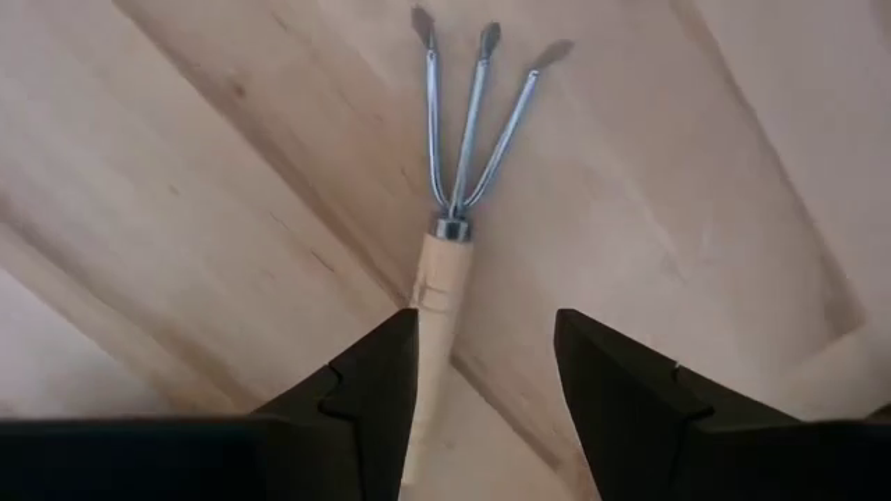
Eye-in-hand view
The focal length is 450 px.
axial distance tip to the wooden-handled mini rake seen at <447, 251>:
4.2 centimeters
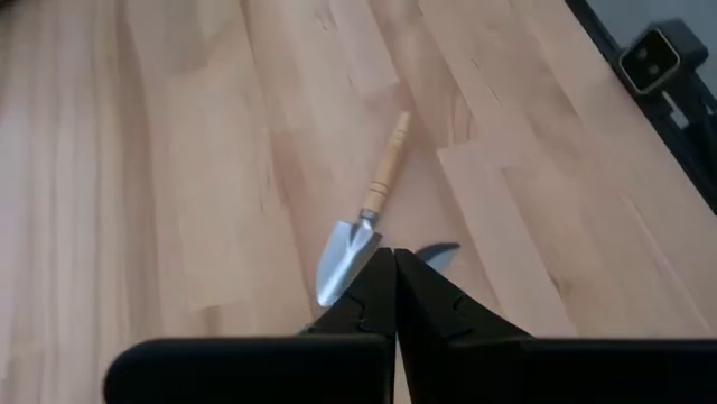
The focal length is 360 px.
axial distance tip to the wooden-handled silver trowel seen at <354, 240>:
16.7 centimeters
